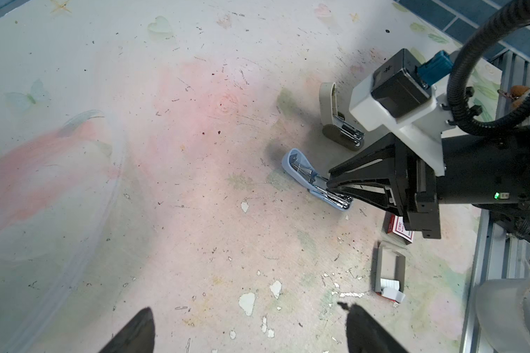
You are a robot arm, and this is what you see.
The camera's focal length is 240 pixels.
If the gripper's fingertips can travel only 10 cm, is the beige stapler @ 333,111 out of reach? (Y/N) Y
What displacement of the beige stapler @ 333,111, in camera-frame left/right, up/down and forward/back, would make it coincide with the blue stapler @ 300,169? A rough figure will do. left 5 cm, down 7 cm, back 2 cm
